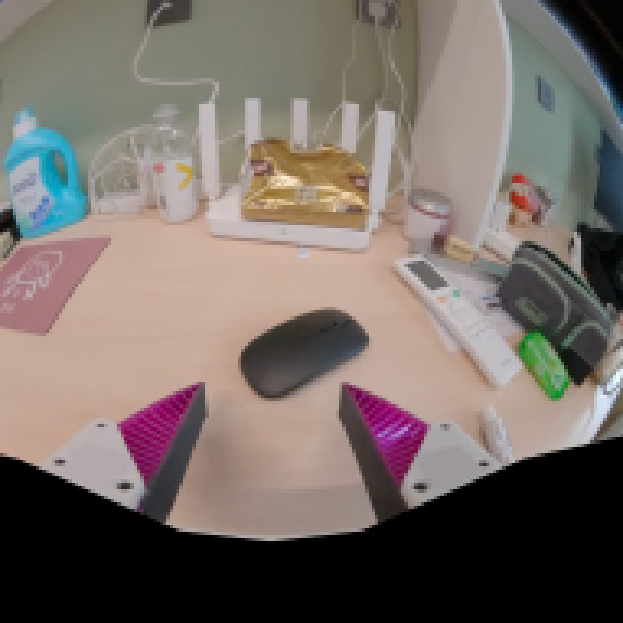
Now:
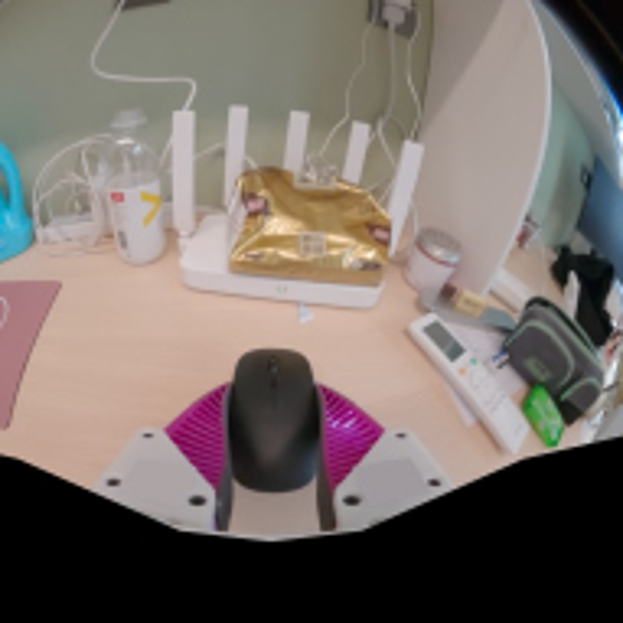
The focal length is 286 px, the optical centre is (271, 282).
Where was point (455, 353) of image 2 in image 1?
[436, 285]
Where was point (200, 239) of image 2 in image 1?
[224, 201]
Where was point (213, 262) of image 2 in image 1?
[231, 213]
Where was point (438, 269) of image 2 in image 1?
[429, 221]
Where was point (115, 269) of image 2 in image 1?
[156, 227]
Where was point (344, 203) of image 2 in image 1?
[329, 162]
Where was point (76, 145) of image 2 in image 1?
[125, 134]
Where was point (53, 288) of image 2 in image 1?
[103, 242]
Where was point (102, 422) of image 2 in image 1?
[130, 320]
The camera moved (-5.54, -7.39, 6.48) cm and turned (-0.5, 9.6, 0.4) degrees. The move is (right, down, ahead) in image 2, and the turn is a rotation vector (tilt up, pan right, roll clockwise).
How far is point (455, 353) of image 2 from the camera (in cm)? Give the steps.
Match in image 1: (436, 285)
Lens distortion: too large to triangulate
Depth ≈ 24.5 cm
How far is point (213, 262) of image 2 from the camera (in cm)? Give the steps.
Match in image 1: (231, 213)
Lens distortion: small
Corrected for the turn = (231, 213) rotated by (0.5, -9.6, -0.4) degrees = (180, 208)
Disparity in y = 208 − 262 = -54 px
Pixels from centre = 208 − 282 = -74 px
Depth = (focal length × move down − pixels from centre × move ahead) / disparity = (286 × (-7.39) − (-74) × 6.48) / (-54) = (-2113.54 − (-479.52)) / (-54) = -1634.02 / (-54) = 30.3 cm
